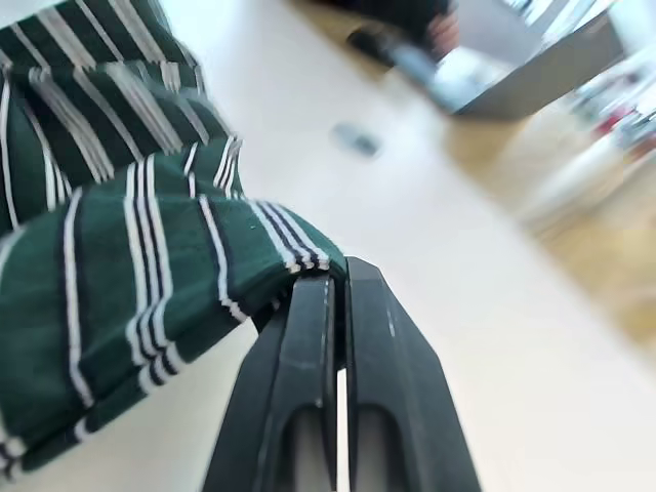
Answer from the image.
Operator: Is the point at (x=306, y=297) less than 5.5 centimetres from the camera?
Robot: No
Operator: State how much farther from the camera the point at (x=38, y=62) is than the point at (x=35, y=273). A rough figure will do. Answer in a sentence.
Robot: Depth-wise, the point at (x=38, y=62) exceeds the point at (x=35, y=273) by 5 centimetres.
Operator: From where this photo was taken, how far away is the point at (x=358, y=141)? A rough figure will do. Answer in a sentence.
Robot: The point at (x=358, y=141) lies at roughly 37 centimetres from the camera.
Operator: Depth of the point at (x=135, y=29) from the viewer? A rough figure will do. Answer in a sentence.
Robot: In this image, the depth of the point at (x=135, y=29) is roughly 19 centimetres.
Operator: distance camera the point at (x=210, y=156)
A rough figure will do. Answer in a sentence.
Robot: The point at (x=210, y=156) appears at a camera distance of 18 centimetres.
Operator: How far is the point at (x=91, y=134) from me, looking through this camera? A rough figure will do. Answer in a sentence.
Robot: Relative to the camera, the point at (x=91, y=134) sits at a depth of 17 centimetres.
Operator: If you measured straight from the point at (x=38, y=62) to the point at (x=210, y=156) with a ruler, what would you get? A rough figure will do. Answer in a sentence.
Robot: The estimated distance from the point at (x=210, y=156) to the point at (x=38, y=62) is 11 centimetres.
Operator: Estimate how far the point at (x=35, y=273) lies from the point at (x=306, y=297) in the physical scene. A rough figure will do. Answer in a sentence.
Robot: A straight line from the point at (x=306, y=297) to the point at (x=35, y=273) would be 12 centimetres long.
